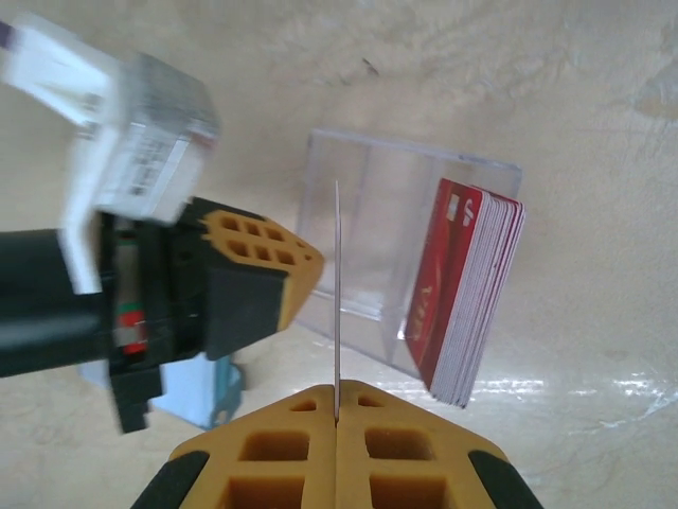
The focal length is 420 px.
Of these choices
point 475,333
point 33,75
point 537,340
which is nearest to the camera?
point 33,75

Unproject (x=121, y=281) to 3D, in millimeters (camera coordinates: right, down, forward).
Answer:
(-76, 10, 147)

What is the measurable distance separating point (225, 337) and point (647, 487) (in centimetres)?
23.7

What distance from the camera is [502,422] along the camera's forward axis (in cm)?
24.5

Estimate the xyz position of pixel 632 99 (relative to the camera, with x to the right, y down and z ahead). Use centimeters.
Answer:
(13.9, -7.1, 19.3)

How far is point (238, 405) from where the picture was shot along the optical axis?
12.39 inches

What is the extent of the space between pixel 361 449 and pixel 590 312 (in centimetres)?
20.0

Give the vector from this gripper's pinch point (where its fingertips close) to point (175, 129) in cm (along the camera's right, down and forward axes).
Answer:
(-4.7, -6.9, 2.5)

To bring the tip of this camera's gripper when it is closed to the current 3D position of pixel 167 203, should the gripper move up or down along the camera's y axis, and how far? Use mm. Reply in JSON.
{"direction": "up", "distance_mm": 50}

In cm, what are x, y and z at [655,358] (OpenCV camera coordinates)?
(16.2, 5.4, 21.0)

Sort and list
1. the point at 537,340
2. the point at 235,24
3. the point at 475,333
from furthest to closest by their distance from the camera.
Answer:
the point at 235,24, the point at 537,340, the point at 475,333

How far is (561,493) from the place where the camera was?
0.240 meters

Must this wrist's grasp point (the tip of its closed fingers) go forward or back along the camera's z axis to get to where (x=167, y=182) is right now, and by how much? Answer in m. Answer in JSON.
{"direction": "forward", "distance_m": 0.035}

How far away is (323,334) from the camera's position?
27.8 cm

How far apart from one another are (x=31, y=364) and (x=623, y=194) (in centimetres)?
26.5

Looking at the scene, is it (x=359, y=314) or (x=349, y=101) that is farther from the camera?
(x=359, y=314)

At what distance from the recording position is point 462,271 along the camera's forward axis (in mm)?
161

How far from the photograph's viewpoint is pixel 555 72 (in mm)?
203

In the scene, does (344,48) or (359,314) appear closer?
(344,48)

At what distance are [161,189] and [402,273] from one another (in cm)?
15.6

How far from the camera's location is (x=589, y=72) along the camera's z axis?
0.198 meters

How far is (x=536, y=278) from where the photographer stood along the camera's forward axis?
0.223 m

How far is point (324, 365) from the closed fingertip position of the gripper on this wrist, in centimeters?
19.3

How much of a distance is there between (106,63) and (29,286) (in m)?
0.082

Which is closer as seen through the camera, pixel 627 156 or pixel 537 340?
pixel 627 156

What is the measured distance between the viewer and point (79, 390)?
38.4cm

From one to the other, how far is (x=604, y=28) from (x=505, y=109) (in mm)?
53
